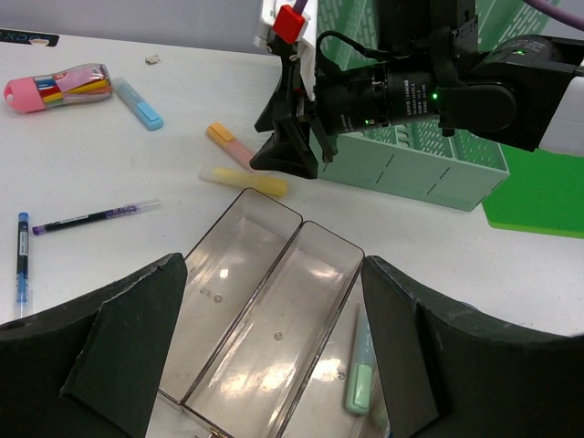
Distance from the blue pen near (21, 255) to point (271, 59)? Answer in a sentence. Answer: Point (271, 59) and the blue pen near (21, 255) are 52.2 cm apart.
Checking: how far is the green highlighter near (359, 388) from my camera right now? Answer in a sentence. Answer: The distance from the camera to the green highlighter near (359, 388) is 35.9 cm.
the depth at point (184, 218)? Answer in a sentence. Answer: By my estimate, point (184, 218) is 44.9 cm from the camera.
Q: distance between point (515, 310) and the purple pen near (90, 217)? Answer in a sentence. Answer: As the crow flies, point (515, 310) to the purple pen near (90, 217) is 54.6 cm.
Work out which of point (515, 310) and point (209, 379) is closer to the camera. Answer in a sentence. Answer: When point (515, 310) and point (209, 379) are compared by distance to the camera, the closer is point (209, 379).
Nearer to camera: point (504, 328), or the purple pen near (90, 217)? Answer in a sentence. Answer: For point (504, 328) versus the purple pen near (90, 217), closer to the camera is point (504, 328).
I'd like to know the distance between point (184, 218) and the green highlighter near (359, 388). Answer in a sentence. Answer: The 3D distance between point (184, 218) and the green highlighter near (359, 388) comes to 27.9 cm.
